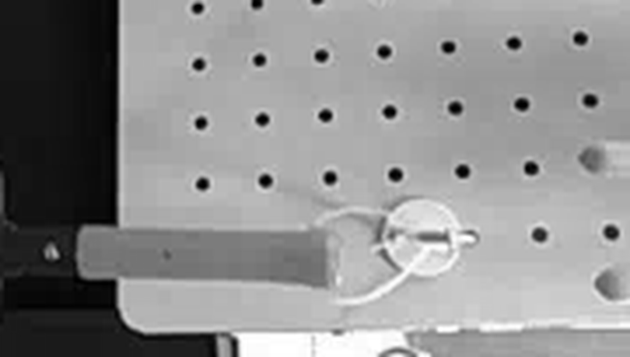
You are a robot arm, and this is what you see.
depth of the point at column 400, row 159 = 351 millimetres
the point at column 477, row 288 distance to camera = 343 millimetres
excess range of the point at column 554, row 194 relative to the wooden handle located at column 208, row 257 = 98 millimetres
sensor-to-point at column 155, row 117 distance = 351 millimetres
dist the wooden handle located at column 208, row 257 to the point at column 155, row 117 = 120 millimetres
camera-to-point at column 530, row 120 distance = 356 millimetres
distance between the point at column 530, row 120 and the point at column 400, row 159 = 59 millimetres
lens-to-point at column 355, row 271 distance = 342 millimetres
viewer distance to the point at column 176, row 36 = 358 millimetres
